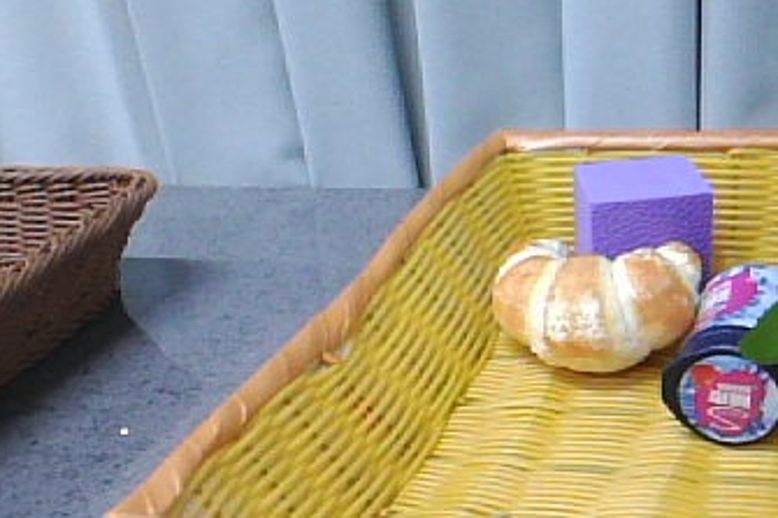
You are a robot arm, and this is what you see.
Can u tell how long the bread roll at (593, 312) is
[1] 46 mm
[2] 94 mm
[2]

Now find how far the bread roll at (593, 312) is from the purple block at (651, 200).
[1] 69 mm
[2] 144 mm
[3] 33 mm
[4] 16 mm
[1]

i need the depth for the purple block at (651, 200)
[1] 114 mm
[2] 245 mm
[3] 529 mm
[3]

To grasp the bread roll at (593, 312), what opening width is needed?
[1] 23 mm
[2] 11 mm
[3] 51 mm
[3]

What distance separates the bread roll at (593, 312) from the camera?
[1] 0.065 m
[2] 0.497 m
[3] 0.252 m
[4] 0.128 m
[2]

